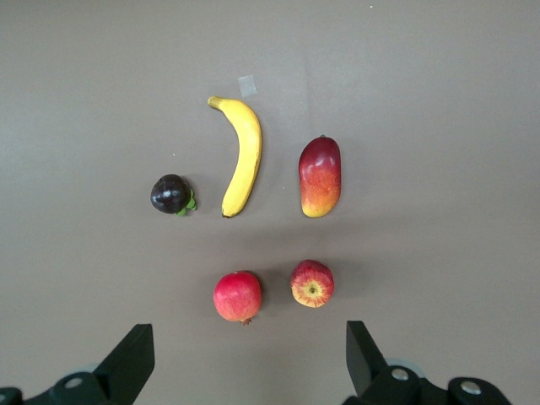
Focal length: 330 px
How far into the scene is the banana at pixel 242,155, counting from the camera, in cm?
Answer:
49.9cm
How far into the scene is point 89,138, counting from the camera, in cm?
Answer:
54.6cm
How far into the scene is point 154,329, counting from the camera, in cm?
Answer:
59.8cm
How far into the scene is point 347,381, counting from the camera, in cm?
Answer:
58.3cm
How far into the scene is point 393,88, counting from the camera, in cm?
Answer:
49.3cm
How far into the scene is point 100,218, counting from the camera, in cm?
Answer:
57.0cm
